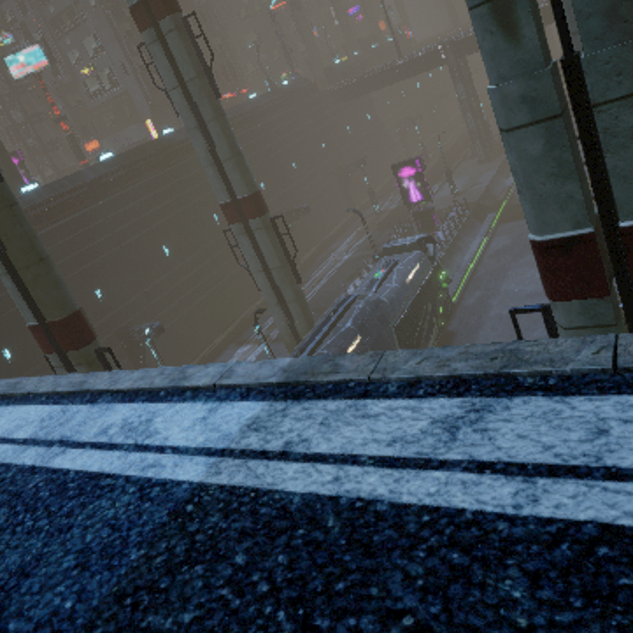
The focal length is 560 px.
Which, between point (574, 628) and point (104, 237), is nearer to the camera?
point (574, 628)

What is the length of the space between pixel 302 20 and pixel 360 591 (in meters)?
68.7

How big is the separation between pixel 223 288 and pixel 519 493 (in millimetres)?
39490

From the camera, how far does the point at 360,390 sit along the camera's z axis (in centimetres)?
327

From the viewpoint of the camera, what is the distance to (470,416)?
2.67 meters

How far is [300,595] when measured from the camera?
216cm

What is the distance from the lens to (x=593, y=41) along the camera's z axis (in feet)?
22.8

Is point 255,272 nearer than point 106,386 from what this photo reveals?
No

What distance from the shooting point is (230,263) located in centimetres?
4163

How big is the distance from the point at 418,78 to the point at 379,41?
7655 millimetres

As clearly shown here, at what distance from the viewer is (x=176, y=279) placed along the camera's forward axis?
37202 mm

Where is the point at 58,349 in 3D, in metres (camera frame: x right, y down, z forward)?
(-8.07, 0.95, 17.53)

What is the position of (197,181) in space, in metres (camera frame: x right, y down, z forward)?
(-8.66, -9.91, 39.52)

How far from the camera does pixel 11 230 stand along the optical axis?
1563 cm

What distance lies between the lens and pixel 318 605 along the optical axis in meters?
2.10

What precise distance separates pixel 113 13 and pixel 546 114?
49.9 metres

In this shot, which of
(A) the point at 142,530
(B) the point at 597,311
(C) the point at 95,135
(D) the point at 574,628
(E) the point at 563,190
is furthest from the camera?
(C) the point at 95,135

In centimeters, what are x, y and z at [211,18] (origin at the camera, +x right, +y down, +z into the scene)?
(-1137, -3218, 5697)

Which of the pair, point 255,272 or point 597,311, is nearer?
point 597,311

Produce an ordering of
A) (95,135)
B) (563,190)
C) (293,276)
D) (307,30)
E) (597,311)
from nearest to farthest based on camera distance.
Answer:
1. (563,190)
2. (597,311)
3. (293,276)
4. (95,135)
5. (307,30)

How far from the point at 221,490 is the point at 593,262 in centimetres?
740

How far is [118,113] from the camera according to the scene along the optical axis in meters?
54.8

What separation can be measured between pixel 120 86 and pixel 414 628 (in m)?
55.3
